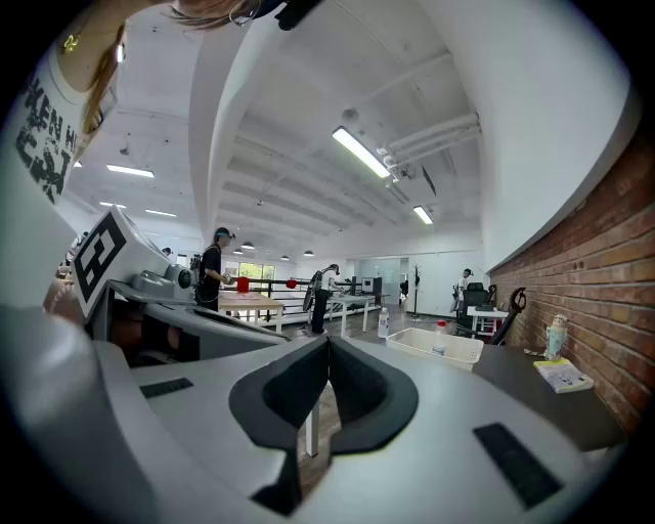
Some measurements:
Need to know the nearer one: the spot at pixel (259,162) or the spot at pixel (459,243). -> The spot at pixel (259,162)
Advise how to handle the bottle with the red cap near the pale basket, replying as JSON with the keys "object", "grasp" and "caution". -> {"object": "bottle with red cap", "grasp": "close gently around the middle of the body and keep it upright", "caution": "avoid squeezing hard or knocking the basket"}
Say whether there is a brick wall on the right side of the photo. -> Yes, there is.
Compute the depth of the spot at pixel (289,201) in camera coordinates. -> Roughly 496cm
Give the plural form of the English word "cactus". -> The plural of "cactus" is "cacti", though "cactuses" is also accepted.
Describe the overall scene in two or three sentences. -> A wide fisheye view shows a large indoor workspace with a white ceiling and bright strip lights. Dark gripper jaws on a pale body fill the foreground, with a pale basket and bottles just beyond them. People and tables are visible further back.
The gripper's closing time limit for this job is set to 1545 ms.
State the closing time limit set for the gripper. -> The gripper's closing time limit is 1545 ms.
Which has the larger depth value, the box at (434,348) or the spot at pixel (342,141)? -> The spot at pixel (342,141)
